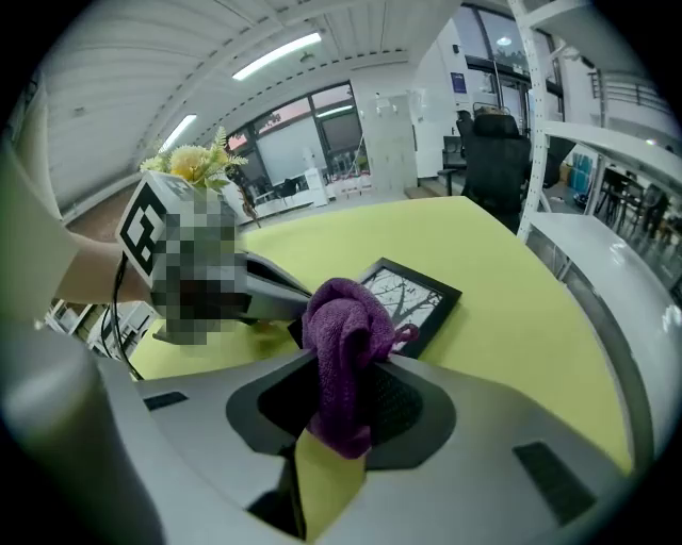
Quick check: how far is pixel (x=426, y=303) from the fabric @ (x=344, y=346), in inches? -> 4.4in
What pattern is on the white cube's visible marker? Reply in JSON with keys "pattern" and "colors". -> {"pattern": "blocky square fiducial marker", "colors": ["black", "white"]}
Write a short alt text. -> A gripper holds a purple cloth over a yellow-green table with a black-framed picture on it.
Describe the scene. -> A fisheye view shows a grey gripper holding a bunched purple cloth above a yellow-green table, where a black-framed picture of bare branches lies. Another gripper-like device with a marker cube reaches in from the left, near some yellow flowers. Behind the table is a bright room with office chairs, white shelving, large windows and ceiling lights.
